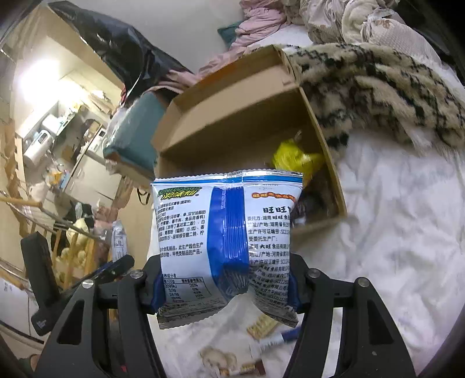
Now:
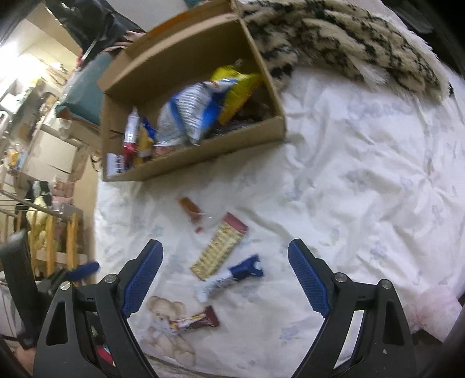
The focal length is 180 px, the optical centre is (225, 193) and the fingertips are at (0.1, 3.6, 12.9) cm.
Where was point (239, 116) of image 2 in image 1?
[301, 196]
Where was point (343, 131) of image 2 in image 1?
[392, 211]
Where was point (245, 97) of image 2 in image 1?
[308, 180]
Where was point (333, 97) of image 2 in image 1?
[385, 170]
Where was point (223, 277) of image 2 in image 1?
[276, 340]
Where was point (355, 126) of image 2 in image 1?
[404, 204]
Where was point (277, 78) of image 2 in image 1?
[334, 148]
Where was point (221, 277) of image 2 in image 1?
[274, 340]
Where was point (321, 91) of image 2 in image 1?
[374, 163]
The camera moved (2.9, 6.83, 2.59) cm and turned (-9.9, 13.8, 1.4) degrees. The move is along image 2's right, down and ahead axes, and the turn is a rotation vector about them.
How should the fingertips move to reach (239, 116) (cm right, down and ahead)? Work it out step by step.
Same point in image 1: (301, 196)
Lens distortion: too large to triangulate
Depth by eye: about 25.5 cm
Right of the camera: about 2.2 cm
Down from the camera: about -11.8 cm
Offset = (right, down, depth) - fingertips = (2.2, -11.8, 25.5) - (0.1, 3.6, 12.9) = (2.1, -15.4, 12.6) cm
If I closed now, would that point be between the fingertips? no
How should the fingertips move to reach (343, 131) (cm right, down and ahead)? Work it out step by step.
Same point in image 1: (392, 211)
Lens distortion: too large to triangulate
Depth by eye: about 19.1 cm
Right of the camera: about 15.7 cm
Down from the camera: about -8.2 cm
Offset = (right, down, depth) - fingertips = (15.7, -8.2, 19.1) - (0.1, 3.6, 12.9) = (15.6, -11.8, 6.2) cm
If I closed now, would that point be between the fingertips? no
